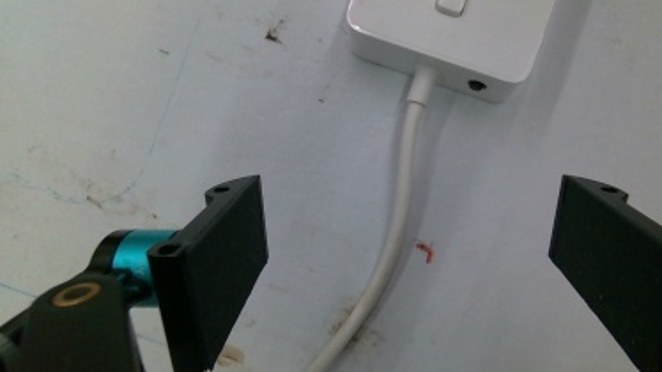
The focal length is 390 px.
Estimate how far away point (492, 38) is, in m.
0.169
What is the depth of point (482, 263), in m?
0.192
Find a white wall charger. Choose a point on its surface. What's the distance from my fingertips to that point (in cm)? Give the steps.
Where the fingertips would meet: pixel (408, 218), depth ≈ 11.4 cm
White wall charger: pixel (462, 27), depth ≈ 16.9 cm
Forward = object depth - fingertip depth = 16.9 - 11.4 = 5.5 cm
Right of the fingertips ≈ 2.9 cm
Down from the fingertips ≈ -8.1 cm
Total distance = sqrt(forward^2 + right^2 + down^2) = sqrt(5.5^2 + 2.9^2 + (-8.1)^2) = 10.2 cm
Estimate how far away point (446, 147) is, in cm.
19.6
